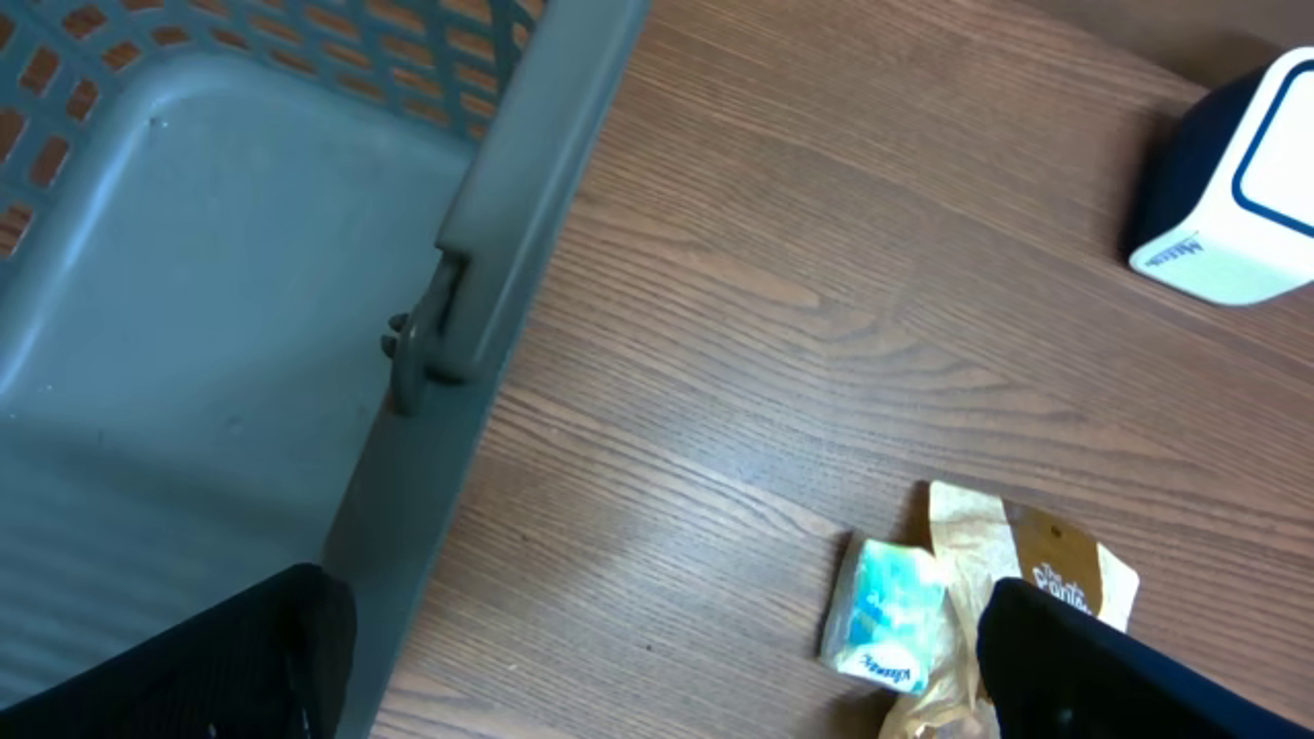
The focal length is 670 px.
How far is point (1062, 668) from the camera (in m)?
0.077
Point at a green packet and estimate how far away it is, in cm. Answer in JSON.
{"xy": [883, 623], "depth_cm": 34.9}
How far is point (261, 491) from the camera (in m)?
0.353
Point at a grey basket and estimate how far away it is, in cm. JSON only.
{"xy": [253, 142], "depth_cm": 37.8}
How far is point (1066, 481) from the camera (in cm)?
40.8
